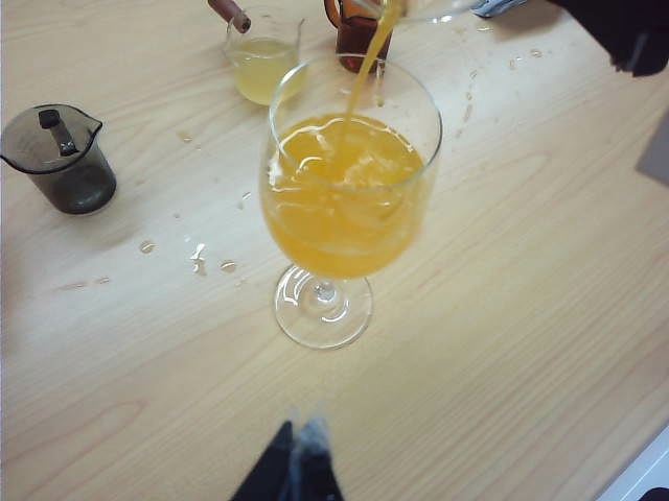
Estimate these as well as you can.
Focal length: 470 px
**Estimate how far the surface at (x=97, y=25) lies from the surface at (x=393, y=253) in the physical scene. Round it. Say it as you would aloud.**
Forty-one centimetres

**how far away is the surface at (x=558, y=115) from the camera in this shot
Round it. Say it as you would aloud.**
Forty-six centimetres

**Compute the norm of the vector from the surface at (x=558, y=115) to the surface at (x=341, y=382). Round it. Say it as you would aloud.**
Thirty-three centimetres

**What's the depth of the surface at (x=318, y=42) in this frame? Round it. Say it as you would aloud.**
Forty-seven centimetres

